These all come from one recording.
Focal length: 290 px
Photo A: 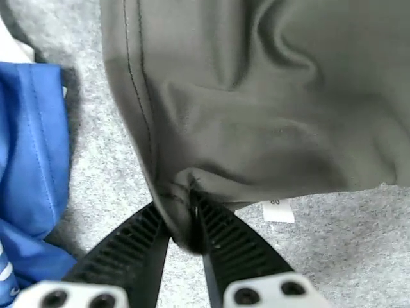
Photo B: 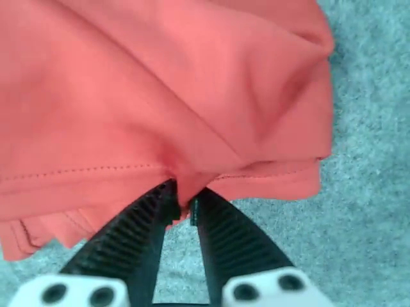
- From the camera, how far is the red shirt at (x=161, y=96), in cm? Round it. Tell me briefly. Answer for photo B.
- Roughly 13 cm from the viewpoint.
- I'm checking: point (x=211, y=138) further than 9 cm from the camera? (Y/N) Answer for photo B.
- Y
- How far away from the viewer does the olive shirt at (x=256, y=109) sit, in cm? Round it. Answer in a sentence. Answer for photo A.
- That's 16 cm.
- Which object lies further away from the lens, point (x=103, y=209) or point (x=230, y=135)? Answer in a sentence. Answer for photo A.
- The farther one is point (x=103, y=209).
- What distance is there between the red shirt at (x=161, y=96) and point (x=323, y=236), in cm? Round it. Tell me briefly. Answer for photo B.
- Roughly 12 cm.
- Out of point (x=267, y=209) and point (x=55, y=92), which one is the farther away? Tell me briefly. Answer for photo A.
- point (x=267, y=209)
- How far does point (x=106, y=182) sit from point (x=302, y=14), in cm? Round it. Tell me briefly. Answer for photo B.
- 12 cm
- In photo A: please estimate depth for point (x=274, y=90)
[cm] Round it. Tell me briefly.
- Somewhere near 15 cm.
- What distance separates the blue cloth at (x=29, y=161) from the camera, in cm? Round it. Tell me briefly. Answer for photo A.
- Looks like 15 cm.
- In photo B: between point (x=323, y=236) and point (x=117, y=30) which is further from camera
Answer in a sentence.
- The more distant is point (x=323, y=236).
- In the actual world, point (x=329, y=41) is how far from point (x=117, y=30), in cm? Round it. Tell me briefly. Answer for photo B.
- Roughly 9 cm in a straight line.
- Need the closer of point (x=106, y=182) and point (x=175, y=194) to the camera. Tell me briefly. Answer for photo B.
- Should be point (x=175, y=194).
